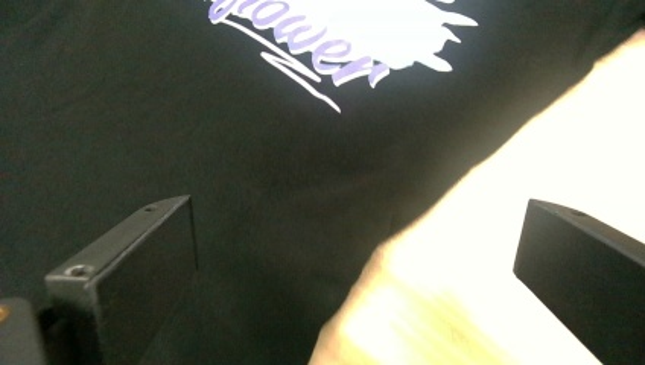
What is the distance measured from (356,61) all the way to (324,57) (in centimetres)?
1.6

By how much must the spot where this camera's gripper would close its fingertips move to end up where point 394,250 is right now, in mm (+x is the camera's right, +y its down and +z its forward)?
(19, 19, 13)

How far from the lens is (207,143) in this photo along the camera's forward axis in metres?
0.153

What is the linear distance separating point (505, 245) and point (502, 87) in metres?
0.074

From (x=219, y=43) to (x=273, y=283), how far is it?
0.432 ft

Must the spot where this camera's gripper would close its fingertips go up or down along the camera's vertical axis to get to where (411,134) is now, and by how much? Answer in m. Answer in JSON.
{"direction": "up", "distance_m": 0.027}

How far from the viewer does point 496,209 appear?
0.128 m

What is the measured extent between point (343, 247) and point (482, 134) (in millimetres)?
77

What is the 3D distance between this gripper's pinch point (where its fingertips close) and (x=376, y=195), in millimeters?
26

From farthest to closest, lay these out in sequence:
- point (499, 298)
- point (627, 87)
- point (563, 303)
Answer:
point (627, 87), point (499, 298), point (563, 303)

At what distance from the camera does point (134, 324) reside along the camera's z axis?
6.5cm

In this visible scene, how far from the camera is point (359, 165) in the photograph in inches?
5.55

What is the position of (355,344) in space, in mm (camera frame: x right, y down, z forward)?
(11, 56, 114)

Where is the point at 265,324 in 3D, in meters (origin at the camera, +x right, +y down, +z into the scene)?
(-0.020, 0.052, 0.119)

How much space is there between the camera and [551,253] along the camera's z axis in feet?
0.255

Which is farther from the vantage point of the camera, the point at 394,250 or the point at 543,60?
the point at 543,60

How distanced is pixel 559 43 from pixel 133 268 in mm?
194

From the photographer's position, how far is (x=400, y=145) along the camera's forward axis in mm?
143

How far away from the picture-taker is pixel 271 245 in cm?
13.1

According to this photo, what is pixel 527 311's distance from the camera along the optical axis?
11.2cm

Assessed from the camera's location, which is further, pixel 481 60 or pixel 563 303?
pixel 481 60

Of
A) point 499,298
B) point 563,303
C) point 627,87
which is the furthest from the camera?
point 627,87

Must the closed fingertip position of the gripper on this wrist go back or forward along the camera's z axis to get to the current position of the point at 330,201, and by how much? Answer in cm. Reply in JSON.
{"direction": "forward", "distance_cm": 2.3}

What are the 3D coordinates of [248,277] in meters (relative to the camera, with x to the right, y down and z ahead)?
(-0.028, 0.037, 0.127)

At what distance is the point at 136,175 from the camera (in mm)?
150

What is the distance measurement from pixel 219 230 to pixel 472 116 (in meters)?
0.119
